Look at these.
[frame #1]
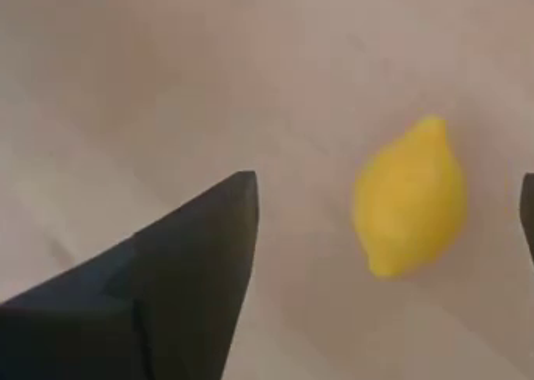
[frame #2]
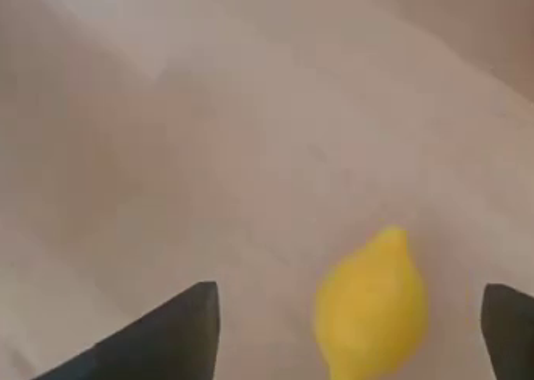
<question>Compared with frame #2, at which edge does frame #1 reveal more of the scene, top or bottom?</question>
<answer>bottom</answer>
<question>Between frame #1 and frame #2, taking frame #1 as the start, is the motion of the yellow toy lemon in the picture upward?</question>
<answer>no</answer>
